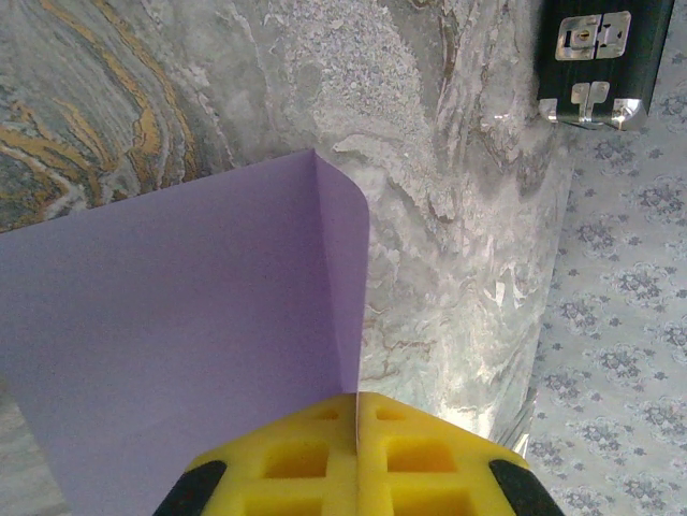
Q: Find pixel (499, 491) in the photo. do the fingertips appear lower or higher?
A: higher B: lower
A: A: higher
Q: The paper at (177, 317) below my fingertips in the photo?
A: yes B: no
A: B: no
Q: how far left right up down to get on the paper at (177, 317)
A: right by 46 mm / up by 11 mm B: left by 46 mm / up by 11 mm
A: B: left by 46 mm / up by 11 mm
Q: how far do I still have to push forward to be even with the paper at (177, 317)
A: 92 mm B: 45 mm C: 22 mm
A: C: 22 mm
